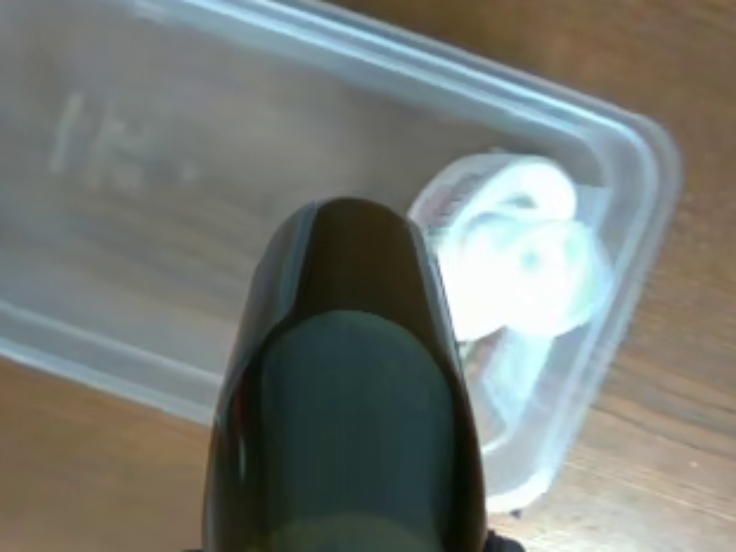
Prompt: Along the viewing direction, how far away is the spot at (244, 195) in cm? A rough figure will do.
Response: about 33cm

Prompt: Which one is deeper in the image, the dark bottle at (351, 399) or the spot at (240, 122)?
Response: the spot at (240, 122)

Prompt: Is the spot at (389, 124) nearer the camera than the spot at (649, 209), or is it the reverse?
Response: the spot at (649, 209)

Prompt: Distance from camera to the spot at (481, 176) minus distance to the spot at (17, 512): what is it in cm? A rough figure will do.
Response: about -11cm

